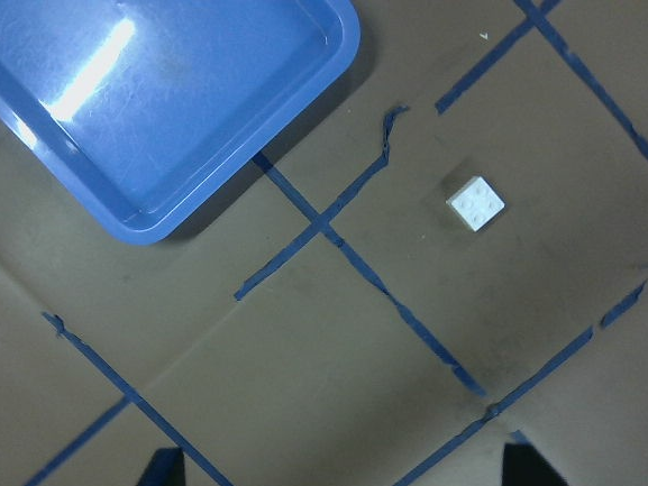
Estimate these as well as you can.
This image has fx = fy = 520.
Lining my fingers up with the blue tray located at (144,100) takes a sideways move of 14.6 centimeters to the left.
The forward distance from the fingertips along the gripper's axis to the blue tray is 30.2 centimeters.
